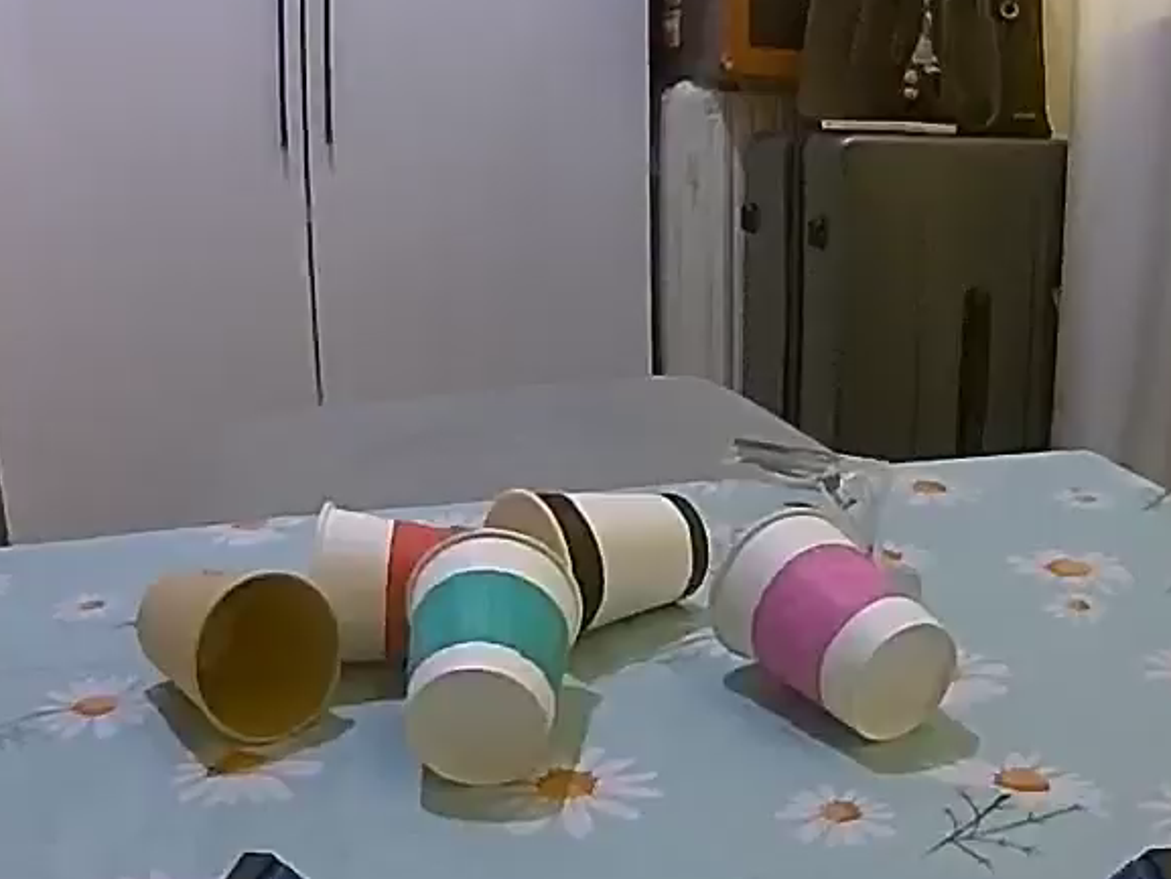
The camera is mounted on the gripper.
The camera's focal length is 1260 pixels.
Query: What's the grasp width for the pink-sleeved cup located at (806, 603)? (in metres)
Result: It's about 0.060 metres across.
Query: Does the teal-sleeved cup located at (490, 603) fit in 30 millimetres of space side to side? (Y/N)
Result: N
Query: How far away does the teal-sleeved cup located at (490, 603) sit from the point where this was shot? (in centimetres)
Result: Somewhere near 47.3 centimetres.
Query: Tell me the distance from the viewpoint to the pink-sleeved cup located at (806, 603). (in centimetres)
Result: Approximately 50.0 centimetres.
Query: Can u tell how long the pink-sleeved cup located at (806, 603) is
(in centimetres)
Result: 10.8 centimetres end to end.
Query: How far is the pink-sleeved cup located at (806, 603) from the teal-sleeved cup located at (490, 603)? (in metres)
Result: Best guess: 0.125 metres.
